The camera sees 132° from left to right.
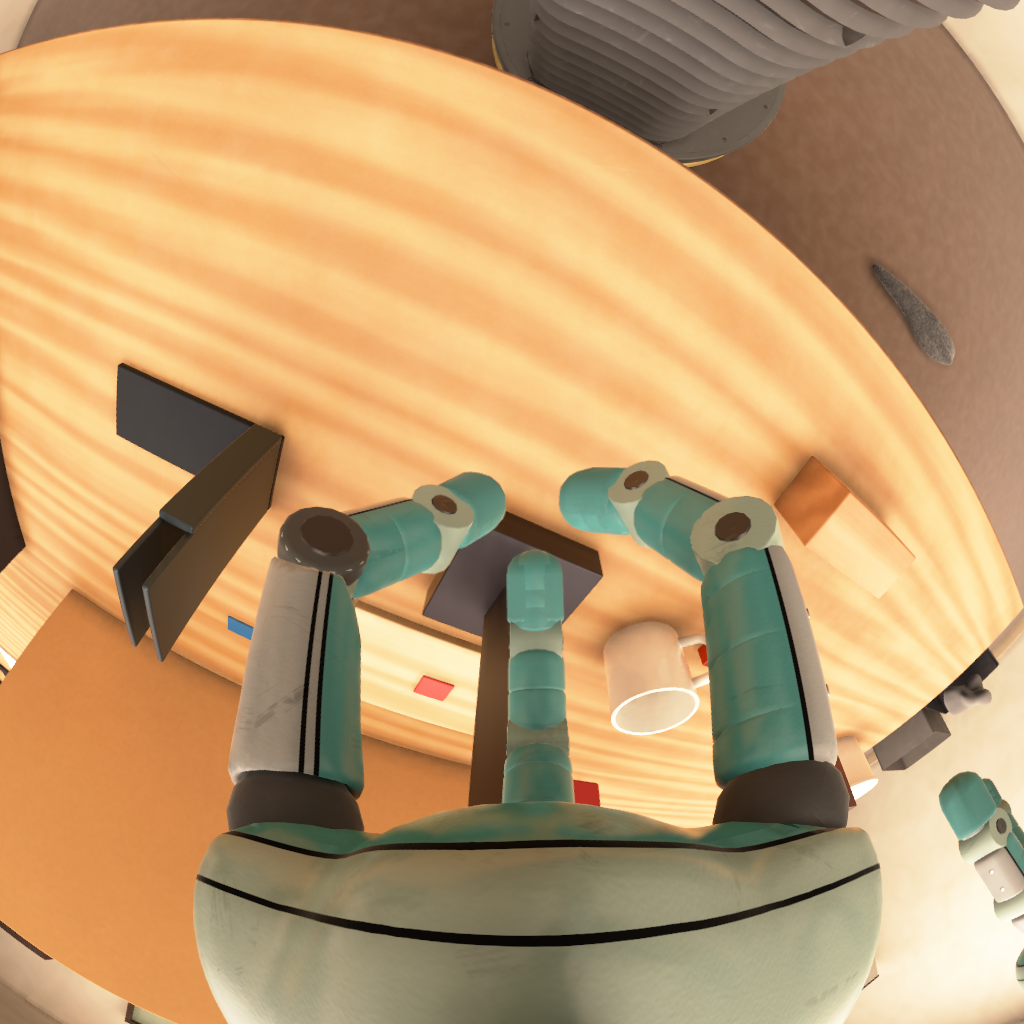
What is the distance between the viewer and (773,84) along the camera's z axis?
24.5cm

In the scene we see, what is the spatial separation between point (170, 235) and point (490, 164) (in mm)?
261

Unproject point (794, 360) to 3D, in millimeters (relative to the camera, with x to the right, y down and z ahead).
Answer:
(223, -120, 290)

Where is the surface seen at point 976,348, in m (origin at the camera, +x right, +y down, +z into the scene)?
(1.594, -0.561, 0.852)

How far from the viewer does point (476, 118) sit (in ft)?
0.68

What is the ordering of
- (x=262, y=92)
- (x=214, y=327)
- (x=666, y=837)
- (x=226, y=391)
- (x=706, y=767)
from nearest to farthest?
(x=666, y=837), (x=262, y=92), (x=214, y=327), (x=226, y=391), (x=706, y=767)

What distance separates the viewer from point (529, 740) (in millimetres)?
115

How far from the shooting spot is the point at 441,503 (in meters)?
0.11

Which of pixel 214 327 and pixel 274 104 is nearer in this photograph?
pixel 274 104

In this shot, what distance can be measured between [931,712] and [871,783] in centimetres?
249.6

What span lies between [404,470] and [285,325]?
0.15 metres

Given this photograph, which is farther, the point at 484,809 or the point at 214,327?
the point at 214,327

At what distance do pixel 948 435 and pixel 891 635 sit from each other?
1235mm

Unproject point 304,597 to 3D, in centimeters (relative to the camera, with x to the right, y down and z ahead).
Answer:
(-3.3, 1.4, 6.5)

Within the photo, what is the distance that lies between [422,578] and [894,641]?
2.287 ft

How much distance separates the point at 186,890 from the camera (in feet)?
0.96

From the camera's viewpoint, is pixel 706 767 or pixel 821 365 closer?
pixel 821 365

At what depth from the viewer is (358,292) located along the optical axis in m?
0.28

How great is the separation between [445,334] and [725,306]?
0.666 ft

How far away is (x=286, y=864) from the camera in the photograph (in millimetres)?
30

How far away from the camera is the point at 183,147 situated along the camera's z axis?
19.4 cm

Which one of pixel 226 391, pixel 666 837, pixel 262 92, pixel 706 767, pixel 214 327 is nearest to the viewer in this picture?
pixel 666 837

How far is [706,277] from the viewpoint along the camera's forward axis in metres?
0.26
